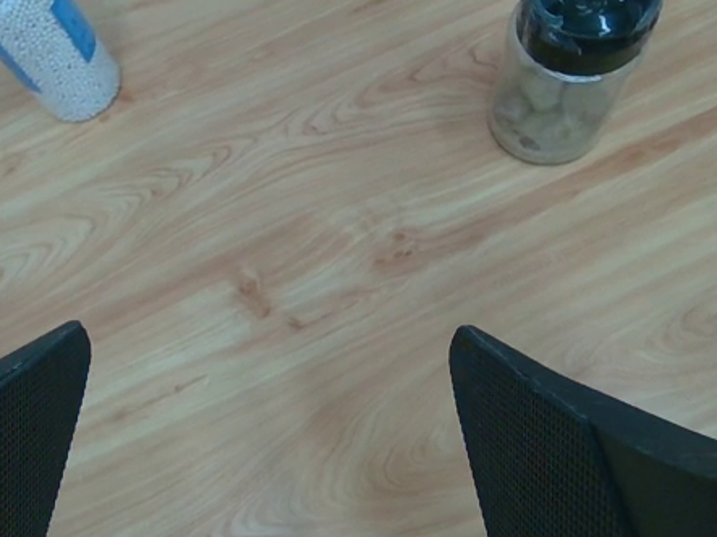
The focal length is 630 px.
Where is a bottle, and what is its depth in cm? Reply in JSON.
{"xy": [583, 20], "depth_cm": 26.8}
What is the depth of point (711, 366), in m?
0.310
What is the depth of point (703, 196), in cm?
34.0
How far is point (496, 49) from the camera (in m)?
0.397
